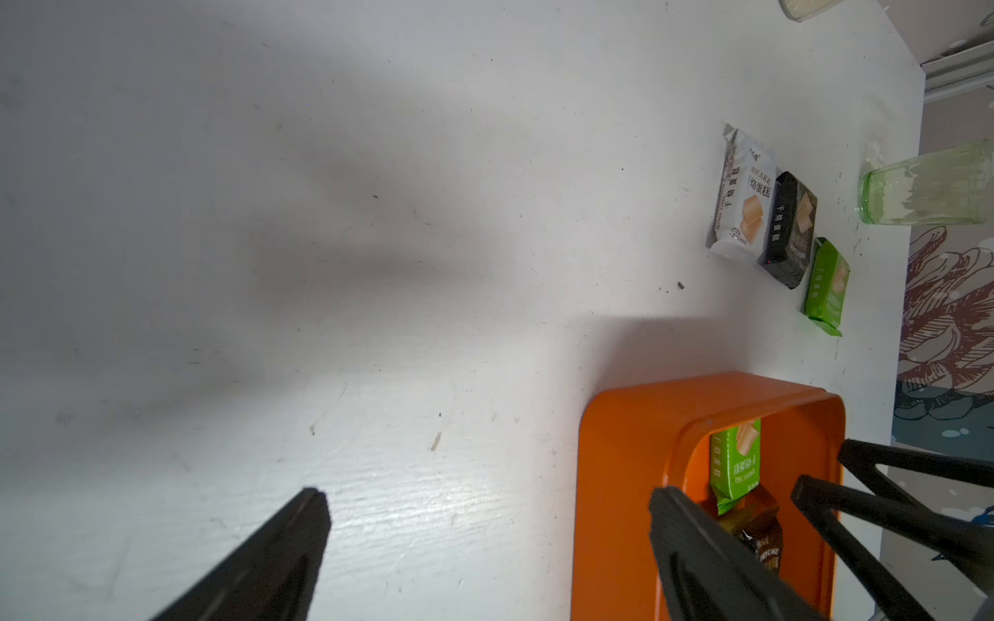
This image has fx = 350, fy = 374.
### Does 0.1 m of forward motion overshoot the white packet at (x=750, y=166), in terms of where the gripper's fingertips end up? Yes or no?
No

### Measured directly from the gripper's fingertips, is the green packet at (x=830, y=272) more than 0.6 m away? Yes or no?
No

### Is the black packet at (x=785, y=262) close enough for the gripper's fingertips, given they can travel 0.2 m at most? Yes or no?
No

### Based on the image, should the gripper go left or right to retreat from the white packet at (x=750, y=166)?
left

